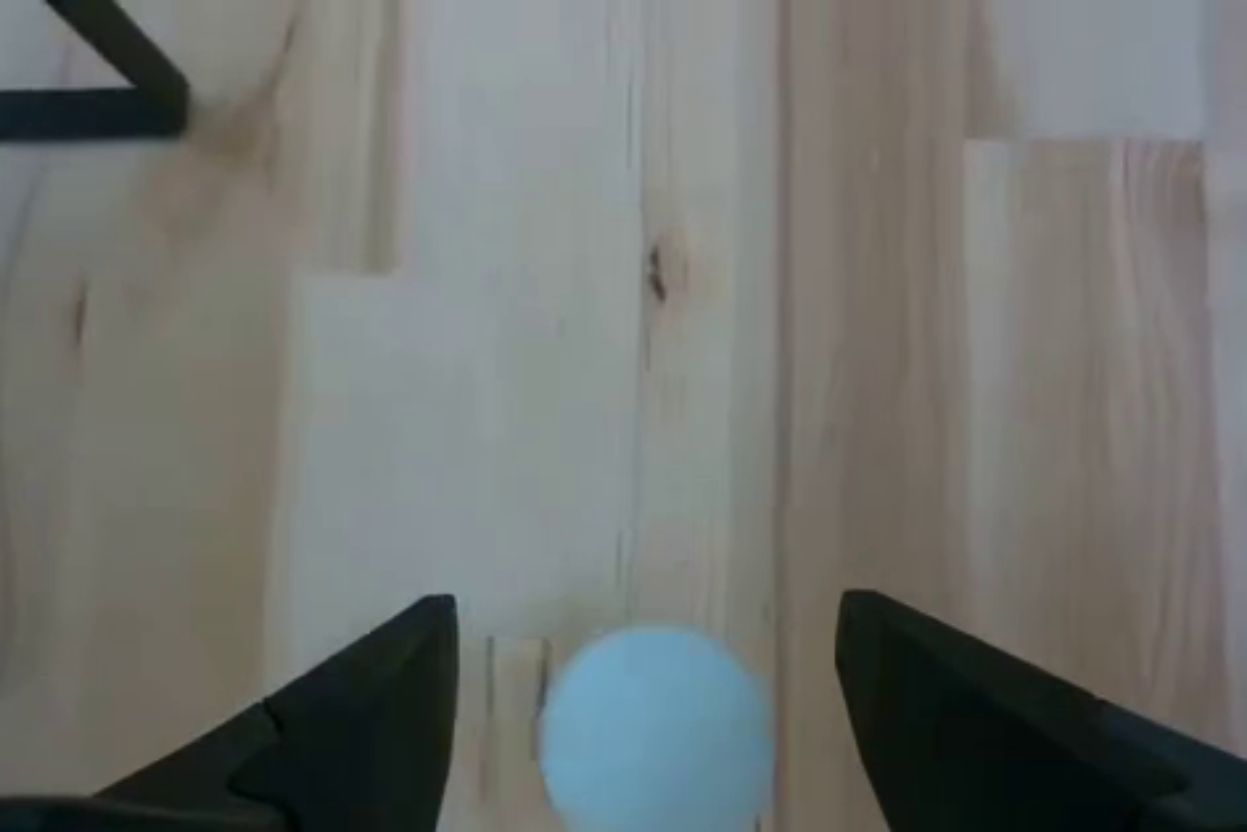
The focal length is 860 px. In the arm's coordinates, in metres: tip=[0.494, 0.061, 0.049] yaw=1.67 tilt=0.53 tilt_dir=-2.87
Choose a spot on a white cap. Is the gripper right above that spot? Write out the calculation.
White cap: pixel (659, 740)
Where the gripper would land: (647, 635)
Gap right in the picture ≈ 0.002 m
Gap up in the picture ≈ -0.012 m
Picture right, in the arm's axes = (cos(yaw), sin(yaw)) = (cos(1.67), sin(1.67)) = (-0.099, 0.995)
Picture up, in the arm's axes = (-sin(yaw), cos(yaw)) = (-0.995, -0.099)
Move = gap right × picture right + gap up × picture up = 0.002 × (-0.099, 0.995) + (-0.012) × (-0.995, -0.099) = (0.012, 0.003) m
Goal = tip + move = (0.494, 0.061) + (0.012, 0.003) = (0.506, 0.064) m
Length of the move = √(0.012² + 0.003²) = 0.012 m
Lined up (within 0.02 m)? 0.012 < 0.02, so yes
